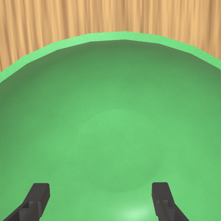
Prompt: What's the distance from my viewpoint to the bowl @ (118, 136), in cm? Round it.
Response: 17 cm

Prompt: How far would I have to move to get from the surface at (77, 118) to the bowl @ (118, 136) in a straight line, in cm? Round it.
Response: 3 cm

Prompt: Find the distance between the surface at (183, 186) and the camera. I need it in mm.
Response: 173 mm

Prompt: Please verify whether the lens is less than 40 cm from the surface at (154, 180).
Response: Yes

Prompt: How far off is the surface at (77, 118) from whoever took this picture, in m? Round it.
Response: 0.17 m

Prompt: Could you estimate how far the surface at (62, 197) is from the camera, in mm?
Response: 177 mm

